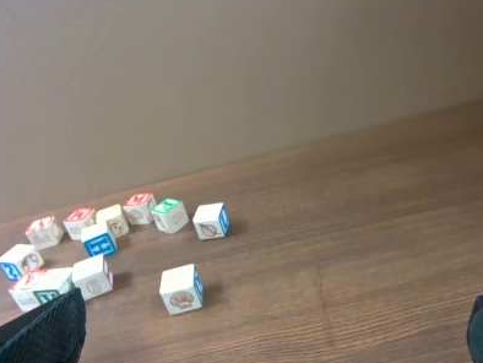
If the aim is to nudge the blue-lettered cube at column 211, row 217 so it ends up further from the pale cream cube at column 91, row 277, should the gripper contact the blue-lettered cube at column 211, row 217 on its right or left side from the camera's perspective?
Left.

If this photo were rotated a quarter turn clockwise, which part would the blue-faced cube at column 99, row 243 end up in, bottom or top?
Top.

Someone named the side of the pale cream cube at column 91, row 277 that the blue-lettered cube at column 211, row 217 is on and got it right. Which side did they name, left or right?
Right.

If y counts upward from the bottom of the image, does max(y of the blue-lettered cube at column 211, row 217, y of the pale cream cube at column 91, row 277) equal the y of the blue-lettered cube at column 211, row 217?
Yes.

